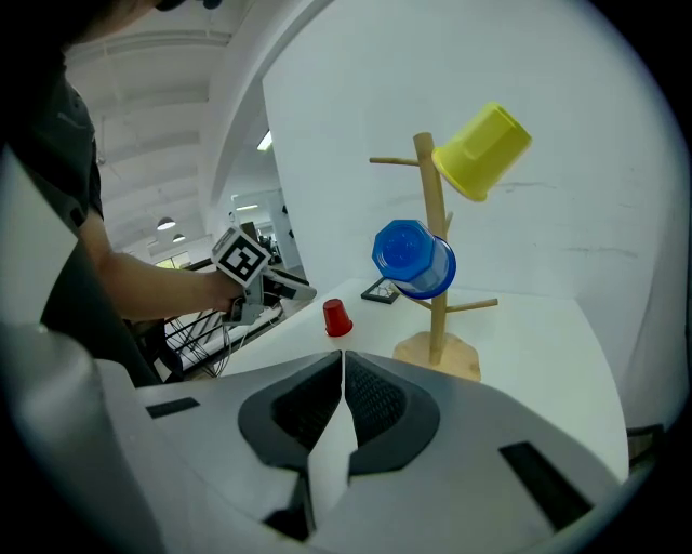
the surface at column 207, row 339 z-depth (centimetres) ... 164.8
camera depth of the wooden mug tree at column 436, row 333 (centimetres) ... 21.6
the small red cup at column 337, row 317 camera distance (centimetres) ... 38.4
